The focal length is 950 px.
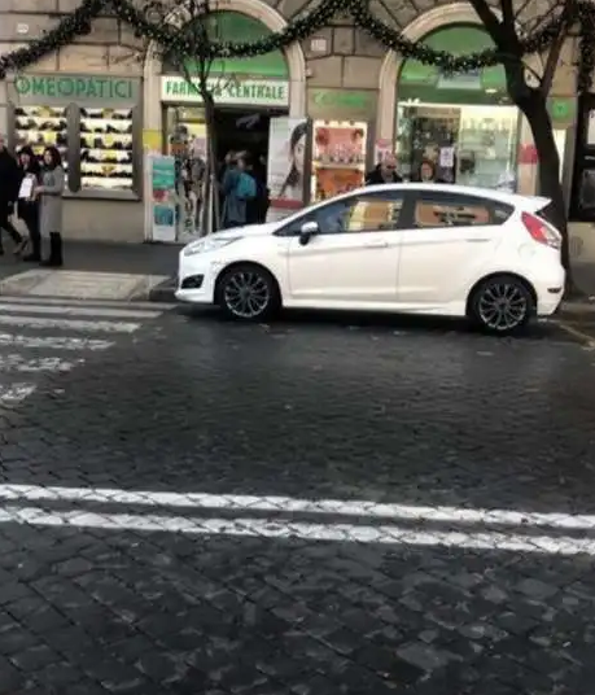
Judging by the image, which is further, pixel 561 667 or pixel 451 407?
pixel 451 407

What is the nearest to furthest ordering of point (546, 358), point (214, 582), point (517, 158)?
point (214, 582) < point (546, 358) < point (517, 158)

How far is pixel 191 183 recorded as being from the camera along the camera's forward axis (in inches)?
672

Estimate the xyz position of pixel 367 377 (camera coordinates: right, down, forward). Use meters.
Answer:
(0.58, 0.25, 7.80)

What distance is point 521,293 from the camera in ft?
33.5

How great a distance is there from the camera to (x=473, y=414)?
672cm

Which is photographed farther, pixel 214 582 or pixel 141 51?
pixel 141 51

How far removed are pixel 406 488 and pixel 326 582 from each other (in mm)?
1280

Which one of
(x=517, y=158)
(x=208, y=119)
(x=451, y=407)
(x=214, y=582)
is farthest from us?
(x=517, y=158)

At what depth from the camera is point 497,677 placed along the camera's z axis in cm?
328

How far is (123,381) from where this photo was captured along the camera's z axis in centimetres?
734

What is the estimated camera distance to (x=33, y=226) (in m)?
13.9

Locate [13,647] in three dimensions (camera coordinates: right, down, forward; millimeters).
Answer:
(-999, 1055, 3382)

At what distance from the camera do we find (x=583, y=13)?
1575 cm

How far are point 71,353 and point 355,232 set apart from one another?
3.50 meters

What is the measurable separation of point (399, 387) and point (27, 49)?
470 inches

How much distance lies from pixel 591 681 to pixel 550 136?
405 inches

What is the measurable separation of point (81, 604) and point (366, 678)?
1165 mm

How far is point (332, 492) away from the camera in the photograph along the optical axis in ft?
16.5

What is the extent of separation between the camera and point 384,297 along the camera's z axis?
33.8 ft

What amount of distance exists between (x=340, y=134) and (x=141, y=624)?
14.0 meters

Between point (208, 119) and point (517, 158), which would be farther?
point (517, 158)

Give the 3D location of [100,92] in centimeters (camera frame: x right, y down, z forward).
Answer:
(-352, -456, 1683)
